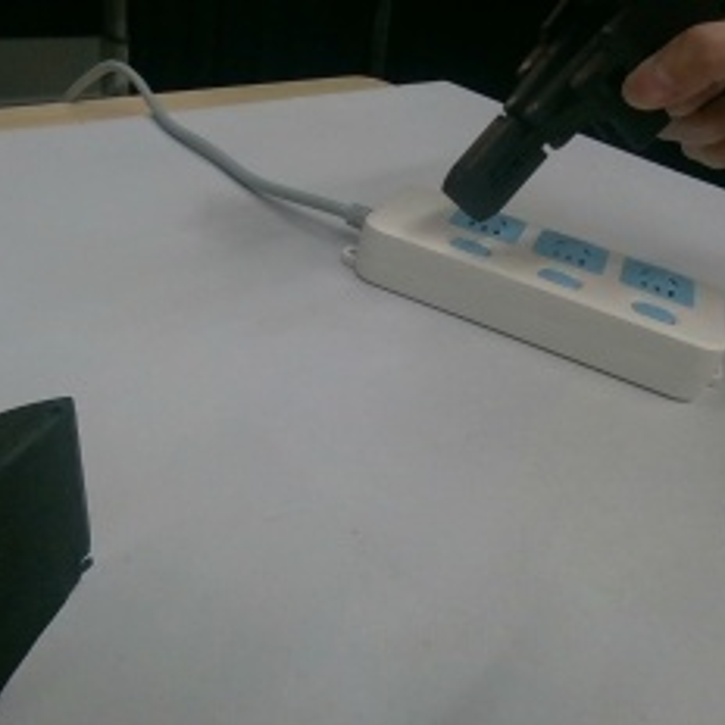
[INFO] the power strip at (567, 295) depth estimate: 28.9cm
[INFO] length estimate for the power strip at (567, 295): 16.3cm
